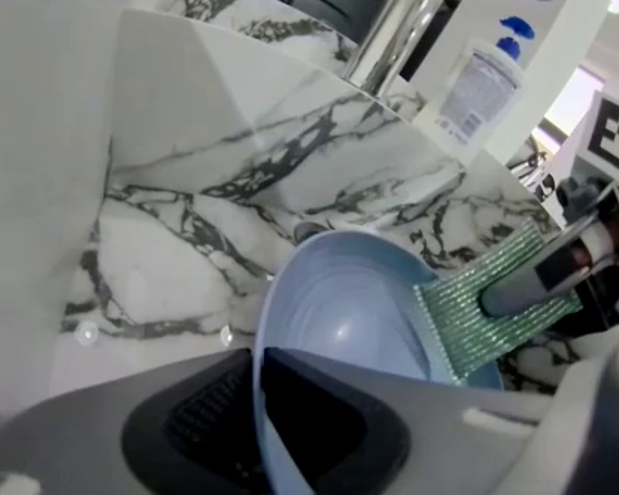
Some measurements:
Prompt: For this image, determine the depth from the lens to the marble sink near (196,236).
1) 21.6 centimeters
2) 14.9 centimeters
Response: 2) 14.9 centimeters

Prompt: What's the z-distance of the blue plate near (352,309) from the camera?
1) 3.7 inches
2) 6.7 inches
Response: 2) 6.7 inches

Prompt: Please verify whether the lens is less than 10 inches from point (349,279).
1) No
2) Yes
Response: 2) Yes

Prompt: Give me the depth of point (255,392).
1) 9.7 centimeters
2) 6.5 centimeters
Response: 1) 9.7 centimeters

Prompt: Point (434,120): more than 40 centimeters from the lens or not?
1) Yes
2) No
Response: 2) No

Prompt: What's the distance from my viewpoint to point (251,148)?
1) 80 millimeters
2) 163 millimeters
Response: 2) 163 millimeters

